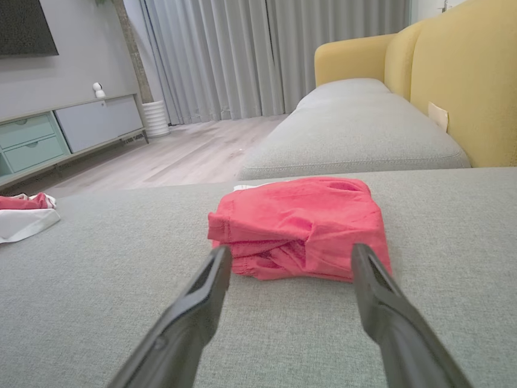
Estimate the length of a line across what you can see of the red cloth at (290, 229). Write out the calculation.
Actual size ≈ 14.4 cm
Endpoints: (209, 229), (383, 229)
Size in pixels = 383 - 209 = 174 px
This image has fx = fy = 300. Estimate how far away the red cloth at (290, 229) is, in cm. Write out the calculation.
Distance from the camera = focal length * actual size / size in pixels = 300 * 14.4 / 174 = 24.8 cm
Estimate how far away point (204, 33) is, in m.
3.517
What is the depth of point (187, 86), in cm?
386.7
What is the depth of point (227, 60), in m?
3.610
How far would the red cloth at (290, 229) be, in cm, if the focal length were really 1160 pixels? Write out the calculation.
Distance from the camera = focal length * actual size / size in pixels = 1160 * 14.4 / 174 = 96.0 cm
